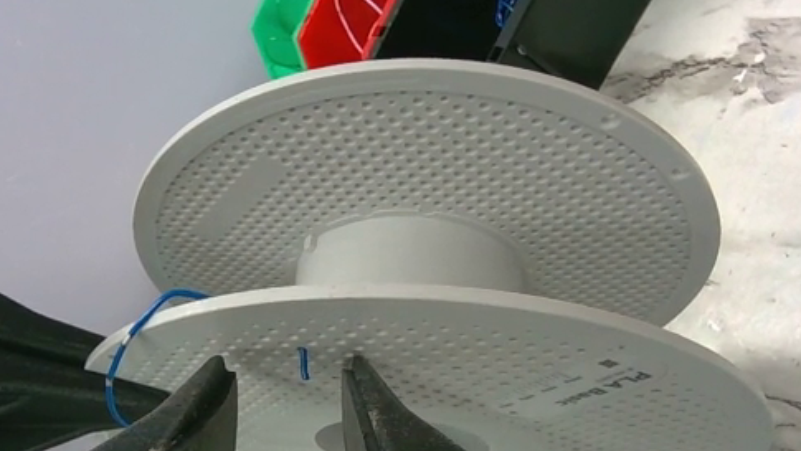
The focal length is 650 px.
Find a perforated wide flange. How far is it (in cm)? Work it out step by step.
Pixel: (606, 210)
Opposite edges: (152, 166), (714, 202)
Size in pixels = √((714 - 152)² + (202 - 166)²) = 563 px
Actual size ≈ 15.0 cm
Distance from the camera = focal length · actual size / size in pixels = 650 · 15.0 / 563 = 17.3 cm
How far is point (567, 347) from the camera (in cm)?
13.4
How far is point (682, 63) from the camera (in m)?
0.312
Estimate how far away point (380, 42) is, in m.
0.396
